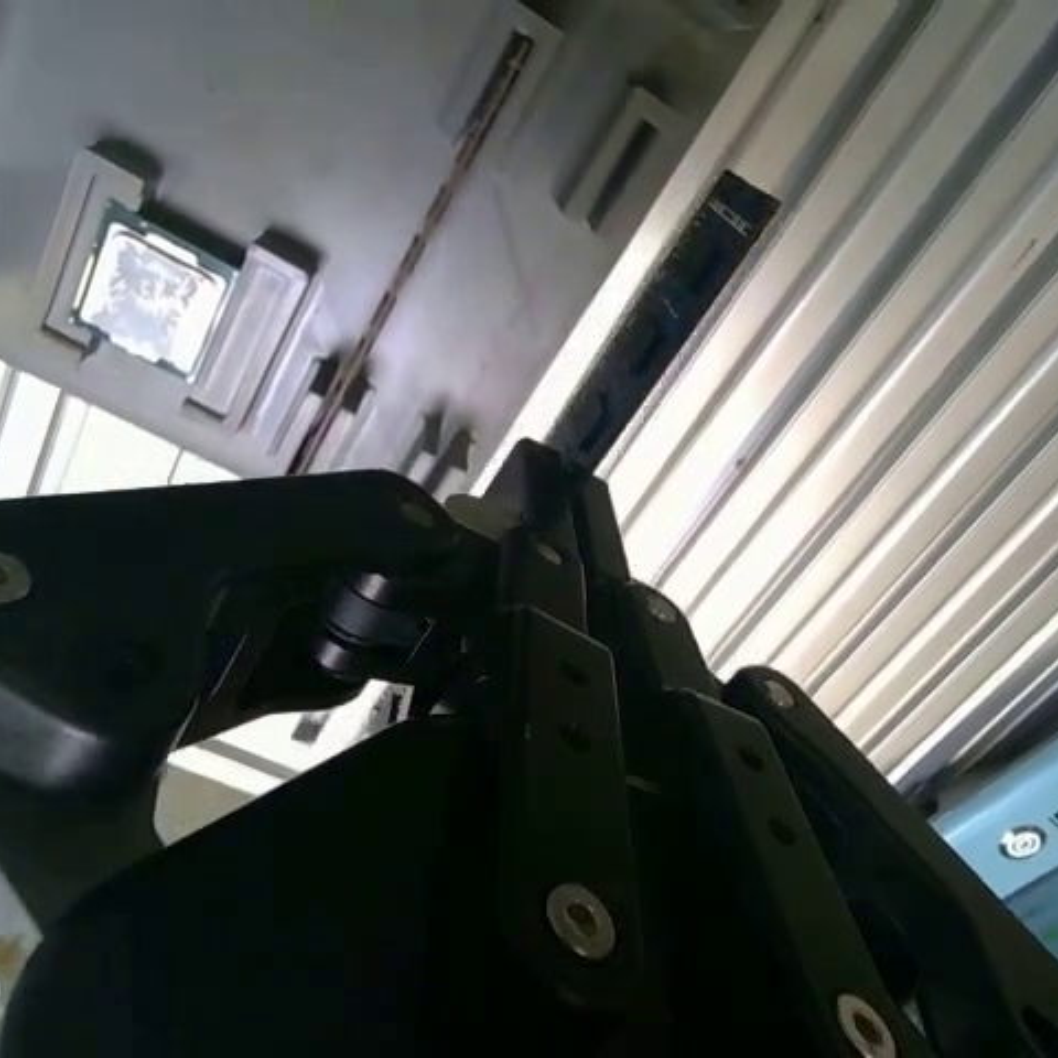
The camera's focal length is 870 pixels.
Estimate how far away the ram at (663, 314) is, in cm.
13.8
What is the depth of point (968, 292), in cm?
25.9
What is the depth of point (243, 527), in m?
0.09
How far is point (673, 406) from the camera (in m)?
0.28
